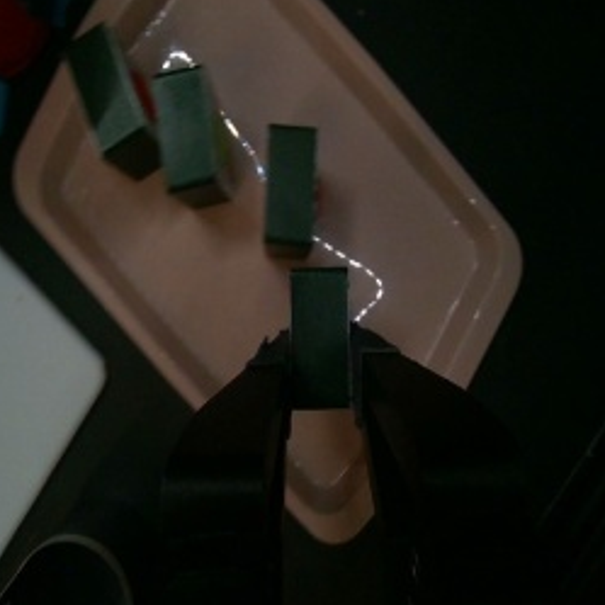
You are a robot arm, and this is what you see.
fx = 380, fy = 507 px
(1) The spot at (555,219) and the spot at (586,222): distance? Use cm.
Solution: I'd say 1.6 cm.
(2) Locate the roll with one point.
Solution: I can't spot any roll.
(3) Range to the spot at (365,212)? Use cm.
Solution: 18.4 cm.
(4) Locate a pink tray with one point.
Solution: (438,234)
